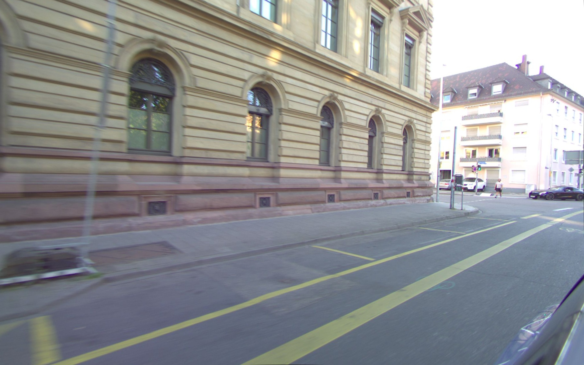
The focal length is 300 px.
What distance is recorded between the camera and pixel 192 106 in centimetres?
824

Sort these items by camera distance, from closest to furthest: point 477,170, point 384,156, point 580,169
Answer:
point 384,156 → point 477,170 → point 580,169

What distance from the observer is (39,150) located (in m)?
5.93

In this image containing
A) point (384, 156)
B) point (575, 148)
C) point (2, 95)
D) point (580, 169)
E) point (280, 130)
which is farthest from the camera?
point (580, 169)

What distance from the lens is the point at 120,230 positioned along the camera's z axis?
682 centimetres

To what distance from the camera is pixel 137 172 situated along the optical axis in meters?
7.58

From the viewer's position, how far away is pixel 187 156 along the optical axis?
8.02 metres

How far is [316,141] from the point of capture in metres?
11.6

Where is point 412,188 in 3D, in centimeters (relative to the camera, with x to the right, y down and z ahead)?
(705, 52, 1714)

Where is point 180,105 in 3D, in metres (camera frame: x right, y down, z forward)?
(-2.97, -1.95, 8.30)

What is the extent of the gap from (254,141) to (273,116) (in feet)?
3.70

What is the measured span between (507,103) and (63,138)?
44594 mm

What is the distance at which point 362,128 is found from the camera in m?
13.7

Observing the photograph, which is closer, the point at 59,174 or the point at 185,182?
the point at 59,174

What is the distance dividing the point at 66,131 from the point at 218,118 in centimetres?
366

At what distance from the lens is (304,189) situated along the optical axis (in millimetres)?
11117

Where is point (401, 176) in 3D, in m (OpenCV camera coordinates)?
(6.06, -0.15, 16.19)

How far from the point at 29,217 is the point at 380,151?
13.7 meters

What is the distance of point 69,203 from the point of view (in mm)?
6212

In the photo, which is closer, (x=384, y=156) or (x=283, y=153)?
(x=283, y=153)

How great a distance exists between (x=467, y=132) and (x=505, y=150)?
16.6 ft

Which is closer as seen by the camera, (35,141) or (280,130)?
(35,141)

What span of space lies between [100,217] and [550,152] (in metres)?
43.2
